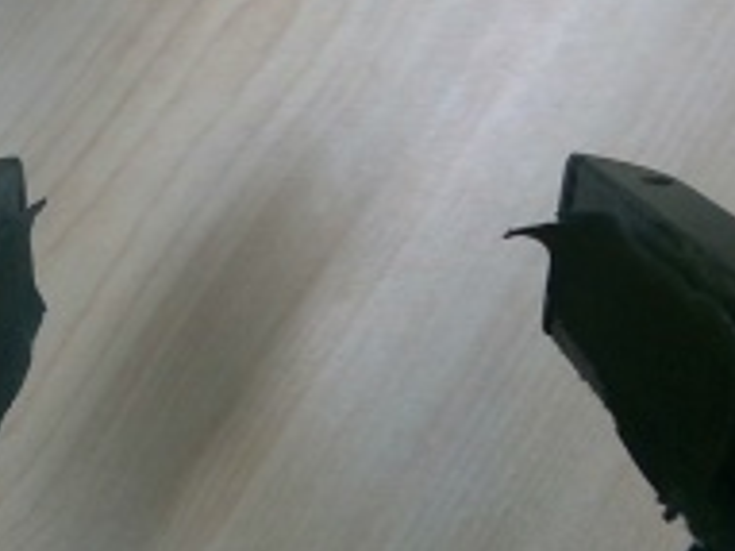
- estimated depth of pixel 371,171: 153 mm
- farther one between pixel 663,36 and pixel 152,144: pixel 663,36
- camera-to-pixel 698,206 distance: 94 mm
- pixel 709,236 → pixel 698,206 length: 8 mm
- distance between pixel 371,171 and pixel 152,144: 40 mm
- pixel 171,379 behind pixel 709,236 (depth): 60 mm
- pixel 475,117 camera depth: 158 mm
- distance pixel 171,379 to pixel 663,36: 112 mm
